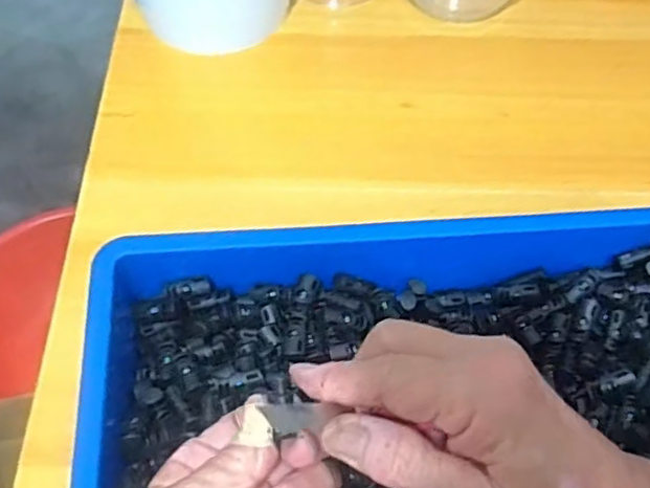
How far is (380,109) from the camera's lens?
1.850ft

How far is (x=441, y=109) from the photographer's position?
0.553m

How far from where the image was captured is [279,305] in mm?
412

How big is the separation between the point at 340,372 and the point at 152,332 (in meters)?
0.176

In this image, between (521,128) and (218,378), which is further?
(521,128)

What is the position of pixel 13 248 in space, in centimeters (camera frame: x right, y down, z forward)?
(-39.9, 1.3, 94.8)

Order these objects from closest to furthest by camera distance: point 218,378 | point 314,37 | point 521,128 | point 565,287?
point 218,378 < point 565,287 < point 521,128 < point 314,37

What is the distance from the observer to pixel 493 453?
0.243 m

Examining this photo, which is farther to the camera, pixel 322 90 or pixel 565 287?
pixel 322 90

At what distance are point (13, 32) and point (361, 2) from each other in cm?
37.5

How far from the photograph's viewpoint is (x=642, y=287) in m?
0.412

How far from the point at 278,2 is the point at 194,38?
3.02 inches

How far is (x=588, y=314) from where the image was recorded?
412 mm

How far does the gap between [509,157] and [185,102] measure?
257 millimetres

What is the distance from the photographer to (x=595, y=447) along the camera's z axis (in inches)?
10.02

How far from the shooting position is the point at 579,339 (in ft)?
1.334

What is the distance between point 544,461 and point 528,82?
0.414 meters

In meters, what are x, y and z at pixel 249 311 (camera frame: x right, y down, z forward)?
(-0.043, 0.042, 0.414)

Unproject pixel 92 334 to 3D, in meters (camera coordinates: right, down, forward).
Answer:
(-0.119, 0.050, 0.371)

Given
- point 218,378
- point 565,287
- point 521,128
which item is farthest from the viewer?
point 521,128

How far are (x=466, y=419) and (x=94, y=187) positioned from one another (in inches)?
13.66

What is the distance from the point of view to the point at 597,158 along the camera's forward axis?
54.1 centimetres
